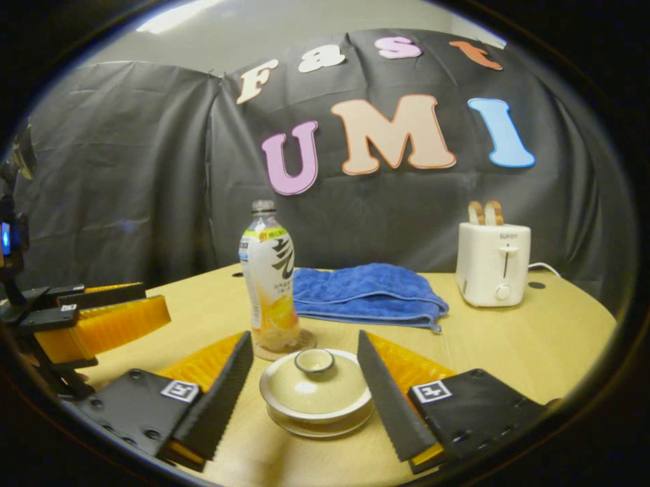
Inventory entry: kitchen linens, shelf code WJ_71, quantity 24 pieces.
the white toaster at (493,264) further from lens than the spot at (271,279)
Answer: yes
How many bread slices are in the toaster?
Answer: There are two slices of bread in the toaster.
For this image, determine the depth of the folded blue towel at (366,295). (in centimetres) Just the number.
Answer: 35.2
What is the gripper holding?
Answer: It isn't holding anything; its jaws are open on either side of a lidded dish.
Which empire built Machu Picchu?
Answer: The Inca Empire.
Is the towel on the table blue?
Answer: Yes, it's blue.
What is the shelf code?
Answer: The shelf code is WJ_71.
